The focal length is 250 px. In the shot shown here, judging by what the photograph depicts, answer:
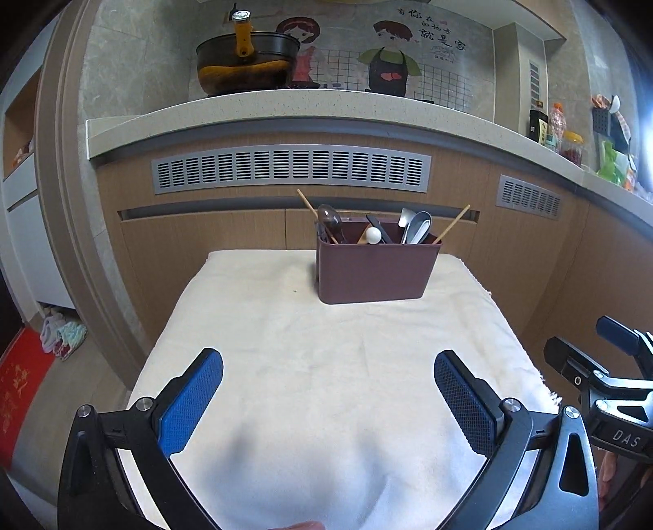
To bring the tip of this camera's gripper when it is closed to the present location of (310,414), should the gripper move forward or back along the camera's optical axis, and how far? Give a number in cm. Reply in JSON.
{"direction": "forward", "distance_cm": 9.4}

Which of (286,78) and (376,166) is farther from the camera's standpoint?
(286,78)

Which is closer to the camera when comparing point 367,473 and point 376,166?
point 367,473

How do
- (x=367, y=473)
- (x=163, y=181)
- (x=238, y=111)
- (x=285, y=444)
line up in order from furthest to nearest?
1. (x=163, y=181)
2. (x=238, y=111)
3. (x=285, y=444)
4. (x=367, y=473)

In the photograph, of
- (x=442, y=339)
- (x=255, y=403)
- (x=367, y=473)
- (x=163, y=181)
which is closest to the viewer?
(x=367, y=473)

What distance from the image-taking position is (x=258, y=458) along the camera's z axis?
17.8 cm

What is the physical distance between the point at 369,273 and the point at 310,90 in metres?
0.33

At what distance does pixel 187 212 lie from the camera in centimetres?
48.1

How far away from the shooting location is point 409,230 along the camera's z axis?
387mm

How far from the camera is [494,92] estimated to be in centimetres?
73.5

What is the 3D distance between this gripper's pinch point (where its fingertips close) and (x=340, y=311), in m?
0.23

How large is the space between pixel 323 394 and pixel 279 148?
411 mm

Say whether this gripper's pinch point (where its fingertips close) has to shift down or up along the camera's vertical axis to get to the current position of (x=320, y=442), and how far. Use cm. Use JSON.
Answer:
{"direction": "down", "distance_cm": 12.2}

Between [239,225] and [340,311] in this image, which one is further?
[239,225]

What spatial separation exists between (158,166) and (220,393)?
47.1 cm

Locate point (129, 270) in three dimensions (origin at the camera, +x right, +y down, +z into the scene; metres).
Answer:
(-0.543, -0.014, 0.534)

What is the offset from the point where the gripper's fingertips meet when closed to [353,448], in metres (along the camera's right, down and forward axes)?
(0.025, 0.127, 0.064)

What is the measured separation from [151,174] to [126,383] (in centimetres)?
73.7

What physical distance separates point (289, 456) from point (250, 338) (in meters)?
0.16

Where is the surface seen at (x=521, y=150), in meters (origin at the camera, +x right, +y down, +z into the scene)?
(0.438, -0.281, 0.384)

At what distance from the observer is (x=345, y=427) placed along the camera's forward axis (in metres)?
0.21

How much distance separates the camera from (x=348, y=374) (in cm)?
27.1

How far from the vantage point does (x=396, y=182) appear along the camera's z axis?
1.511ft

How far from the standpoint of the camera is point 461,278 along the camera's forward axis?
44.5 cm

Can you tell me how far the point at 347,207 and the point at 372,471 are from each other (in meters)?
0.45

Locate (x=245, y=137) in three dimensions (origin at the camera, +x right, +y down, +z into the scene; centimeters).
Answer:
(-15.3, -26.0, 40.3)

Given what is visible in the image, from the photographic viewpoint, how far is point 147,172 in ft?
1.36
